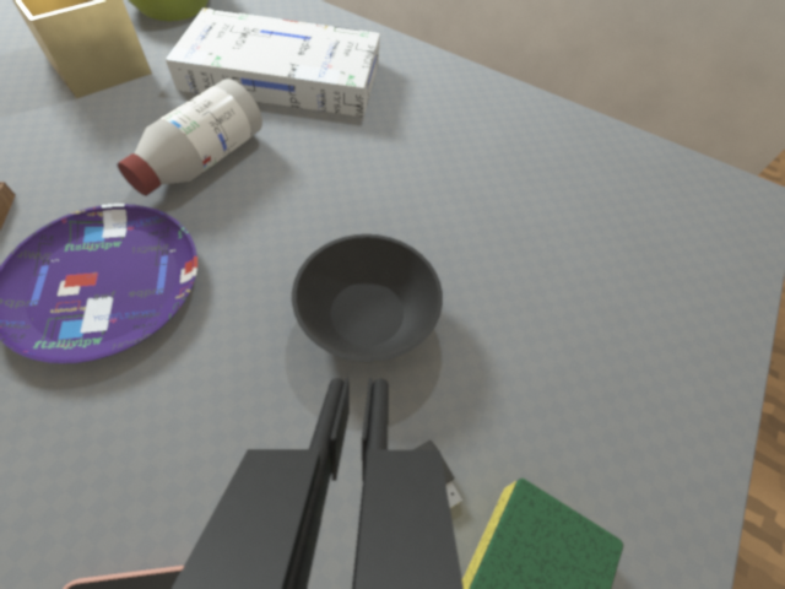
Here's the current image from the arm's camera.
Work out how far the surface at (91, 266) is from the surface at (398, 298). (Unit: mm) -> 224
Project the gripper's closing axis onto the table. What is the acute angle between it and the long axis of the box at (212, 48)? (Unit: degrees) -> 8
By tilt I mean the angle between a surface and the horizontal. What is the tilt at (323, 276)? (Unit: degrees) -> 53
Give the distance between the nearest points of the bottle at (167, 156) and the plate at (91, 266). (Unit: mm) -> 9
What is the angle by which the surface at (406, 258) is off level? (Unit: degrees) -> 64
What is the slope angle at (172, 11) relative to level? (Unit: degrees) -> 58
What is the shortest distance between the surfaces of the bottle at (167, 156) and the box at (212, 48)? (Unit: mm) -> 32
